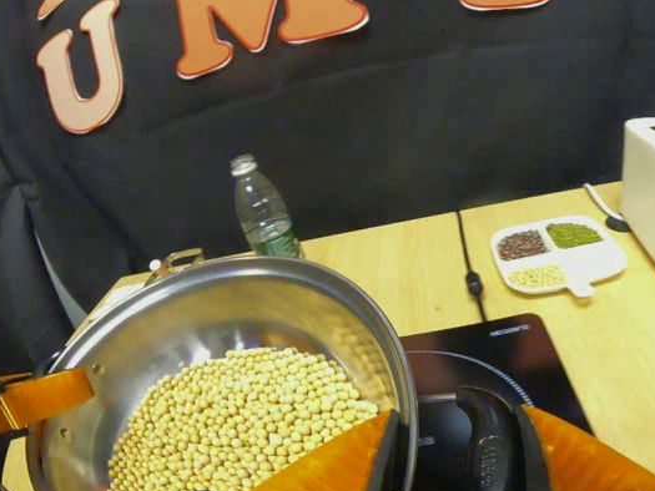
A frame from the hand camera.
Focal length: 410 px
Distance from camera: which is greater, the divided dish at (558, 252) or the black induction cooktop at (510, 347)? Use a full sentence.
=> In this photo, of the divided dish at (558, 252) and the black induction cooktop at (510, 347), the more distant one is the divided dish.
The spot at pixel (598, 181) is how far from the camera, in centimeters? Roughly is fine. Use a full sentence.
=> Relative to the camera, the spot at pixel (598, 181) sits at a depth of 65 cm.
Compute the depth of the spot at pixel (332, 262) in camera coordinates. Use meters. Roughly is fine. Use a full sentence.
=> From the lens, the spot at pixel (332, 262) is about 0.66 m away.
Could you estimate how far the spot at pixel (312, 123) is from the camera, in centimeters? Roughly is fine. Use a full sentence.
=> The z-distance from the camera to the spot at pixel (312, 123) is 70 cm.
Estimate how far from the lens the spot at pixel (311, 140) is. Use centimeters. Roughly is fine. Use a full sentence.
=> Looking through the camera, the spot at pixel (311, 140) is about 72 cm away.
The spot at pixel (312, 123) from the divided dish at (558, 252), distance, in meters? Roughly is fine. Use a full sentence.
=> The estimated distance from the divided dish at (558, 252) to the spot at pixel (312, 123) is 0.49 m.
